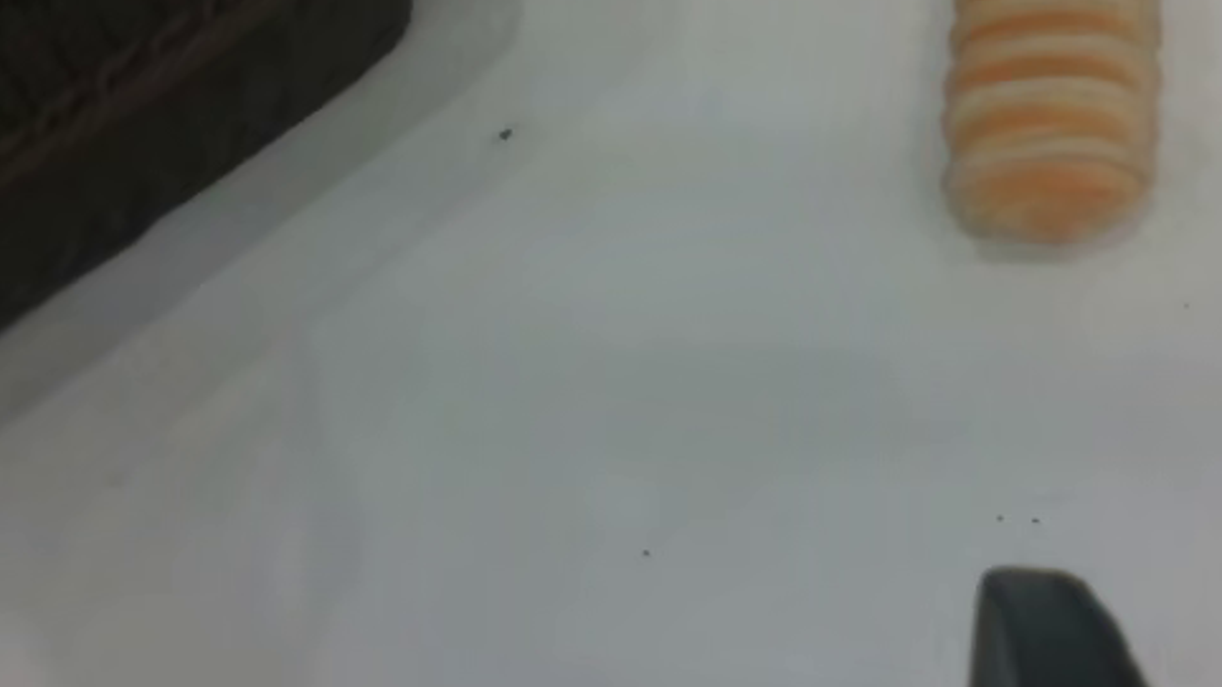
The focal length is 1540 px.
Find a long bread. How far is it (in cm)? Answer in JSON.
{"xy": [1055, 36], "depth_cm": 47.7}
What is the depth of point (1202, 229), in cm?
47.5
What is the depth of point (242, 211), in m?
0.565
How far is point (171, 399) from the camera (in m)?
0.533
